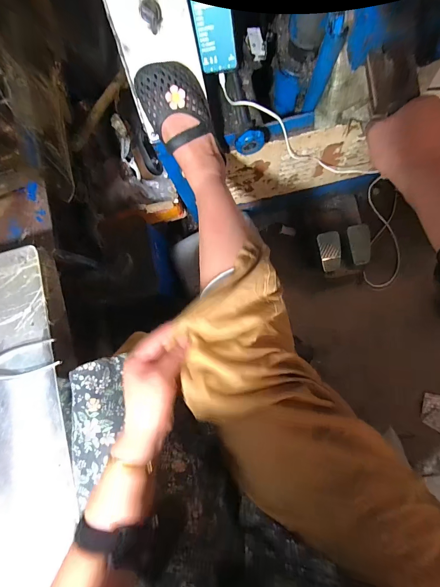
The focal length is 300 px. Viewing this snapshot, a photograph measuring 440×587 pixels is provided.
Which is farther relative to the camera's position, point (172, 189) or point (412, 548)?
point (172, 189)

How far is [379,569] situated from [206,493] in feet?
0.658

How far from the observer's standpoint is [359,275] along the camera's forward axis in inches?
46.47

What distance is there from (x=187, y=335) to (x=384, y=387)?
3.683 feet

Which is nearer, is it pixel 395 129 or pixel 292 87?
pixel 395 129

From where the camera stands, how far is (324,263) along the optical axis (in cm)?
106.2

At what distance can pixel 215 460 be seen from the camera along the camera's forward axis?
411 mm

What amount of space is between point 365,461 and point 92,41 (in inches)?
45.35

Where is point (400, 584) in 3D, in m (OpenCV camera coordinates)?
(0.167, 0.269, 0.275)

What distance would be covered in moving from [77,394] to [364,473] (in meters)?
0.361

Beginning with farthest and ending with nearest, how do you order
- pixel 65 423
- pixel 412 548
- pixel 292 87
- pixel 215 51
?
pixel 292 87
pixel 215 51
pixel 65 423
pixel 412 548

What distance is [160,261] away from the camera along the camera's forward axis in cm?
100.1

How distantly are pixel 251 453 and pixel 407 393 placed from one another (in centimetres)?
105.8

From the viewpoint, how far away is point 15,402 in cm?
43.9

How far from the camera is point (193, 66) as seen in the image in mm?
531

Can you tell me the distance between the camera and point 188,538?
14.12 inches

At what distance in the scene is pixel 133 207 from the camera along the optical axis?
35.73 inches

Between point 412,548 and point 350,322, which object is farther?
point 350,322

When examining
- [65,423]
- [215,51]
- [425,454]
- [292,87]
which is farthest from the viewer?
[425,454]

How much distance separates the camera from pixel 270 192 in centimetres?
89.6

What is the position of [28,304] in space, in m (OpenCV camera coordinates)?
(-0.284, 0.016, 0.443)

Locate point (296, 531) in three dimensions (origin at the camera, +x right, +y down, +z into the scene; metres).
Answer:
(0.080, 0.250, 0.313)

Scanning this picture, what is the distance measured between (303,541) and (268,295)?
279mm
